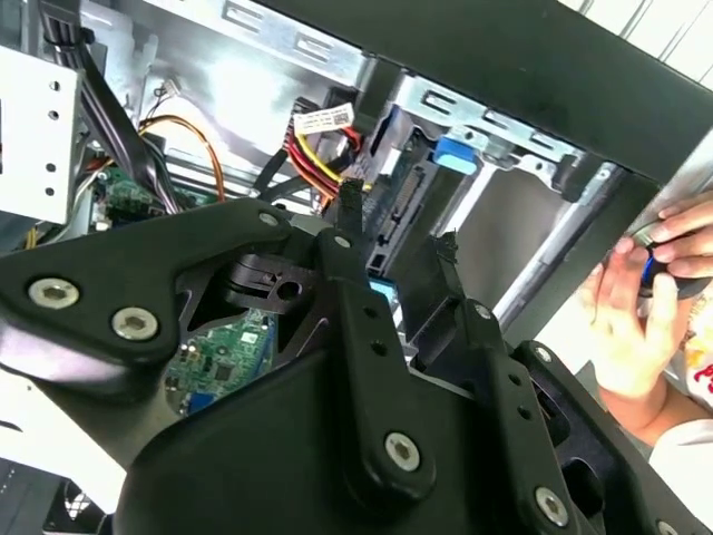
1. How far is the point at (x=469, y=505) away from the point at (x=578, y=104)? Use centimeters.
They're about 14.2 cm apart.
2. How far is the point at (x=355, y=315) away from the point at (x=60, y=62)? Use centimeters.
They're about 15.6 cm apart.
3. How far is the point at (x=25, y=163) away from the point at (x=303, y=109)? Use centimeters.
They're about 10.5 cm apart.
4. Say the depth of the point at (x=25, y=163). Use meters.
That's 0.156 m.
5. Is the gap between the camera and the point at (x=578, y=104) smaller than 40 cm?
Yes.
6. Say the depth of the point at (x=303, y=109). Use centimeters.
I'd say 18.6 cm.
